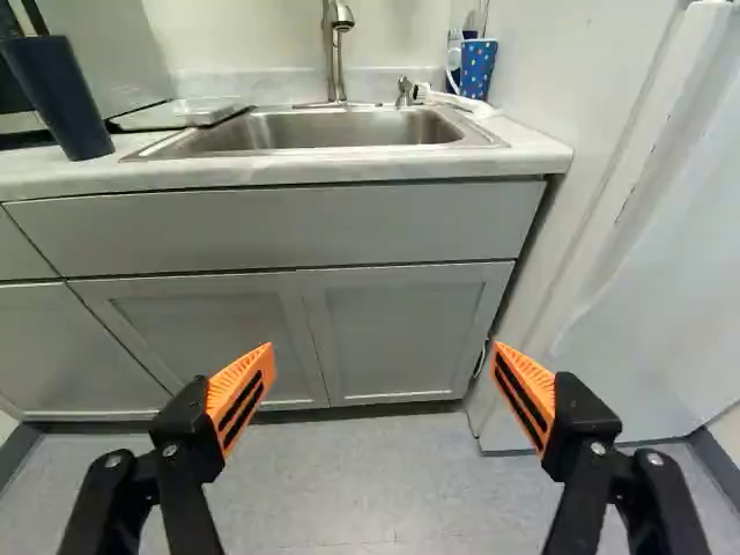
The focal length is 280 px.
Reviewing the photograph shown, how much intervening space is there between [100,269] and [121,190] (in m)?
0.177

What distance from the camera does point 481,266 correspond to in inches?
20.81

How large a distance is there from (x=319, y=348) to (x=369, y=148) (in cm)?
43.3

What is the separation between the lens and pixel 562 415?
11.1 cm

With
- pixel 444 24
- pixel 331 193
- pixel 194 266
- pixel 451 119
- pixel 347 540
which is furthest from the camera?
pixel 444 24

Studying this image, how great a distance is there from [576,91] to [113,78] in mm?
902

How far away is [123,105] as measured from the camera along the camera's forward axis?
594mm

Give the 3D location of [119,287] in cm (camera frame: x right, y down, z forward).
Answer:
(-48.3, -0.4, 49.9)

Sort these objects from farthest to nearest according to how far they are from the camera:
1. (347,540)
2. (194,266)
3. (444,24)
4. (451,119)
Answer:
(444,24) → (347,540) → (451,119) → (194,266)

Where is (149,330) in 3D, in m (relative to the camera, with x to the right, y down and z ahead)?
(-0.482, 0.085, 0.566)

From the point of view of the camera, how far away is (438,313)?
0.603 m

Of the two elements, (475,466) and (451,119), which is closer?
(451,119)

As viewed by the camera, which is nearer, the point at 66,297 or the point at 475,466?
the point at 66,297

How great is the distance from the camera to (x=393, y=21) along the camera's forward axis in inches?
28.41

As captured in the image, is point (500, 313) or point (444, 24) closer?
point (500, 313)

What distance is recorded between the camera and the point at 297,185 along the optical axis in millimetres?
420

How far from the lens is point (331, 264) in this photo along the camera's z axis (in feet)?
1.648

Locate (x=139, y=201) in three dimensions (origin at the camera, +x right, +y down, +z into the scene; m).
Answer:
(-0.369, -0.135, 0.413)

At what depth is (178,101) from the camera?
2.478 feet

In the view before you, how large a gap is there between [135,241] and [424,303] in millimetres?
531

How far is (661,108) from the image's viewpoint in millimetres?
277

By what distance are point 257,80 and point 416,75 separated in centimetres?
45.6

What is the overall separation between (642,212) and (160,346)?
872 mm
